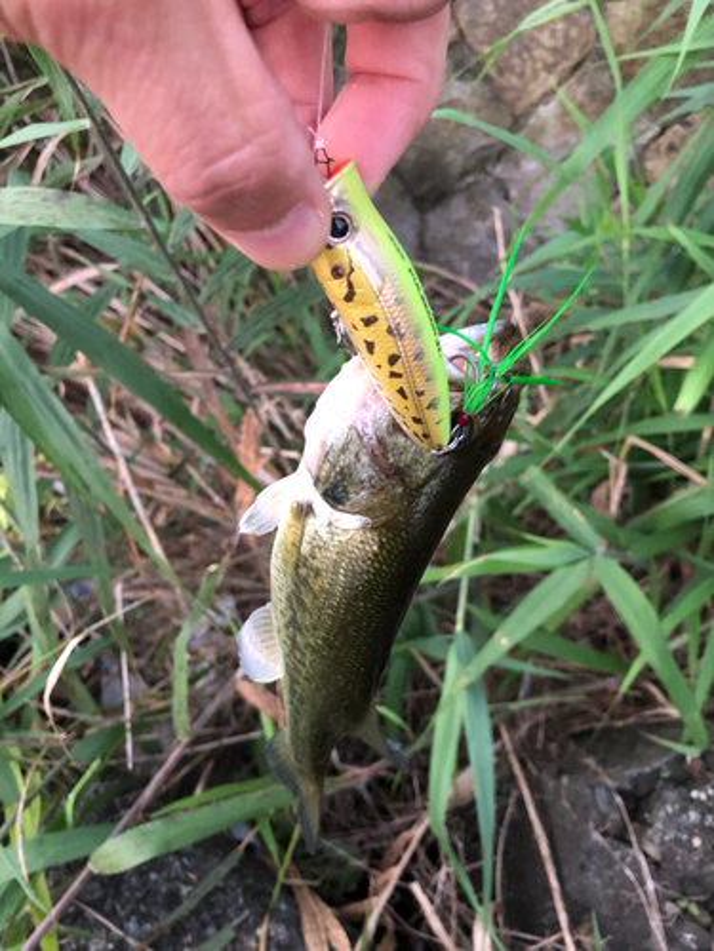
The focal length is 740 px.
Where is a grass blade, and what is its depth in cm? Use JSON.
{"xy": [652, 641], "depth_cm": 23.5}
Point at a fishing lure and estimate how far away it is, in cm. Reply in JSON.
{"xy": [385, 310], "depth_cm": 14.3}
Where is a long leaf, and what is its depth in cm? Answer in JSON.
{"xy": [183, 830], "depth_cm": 24.9}
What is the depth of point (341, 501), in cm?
18.7
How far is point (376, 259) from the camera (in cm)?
14.1
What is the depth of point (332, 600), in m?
0.196
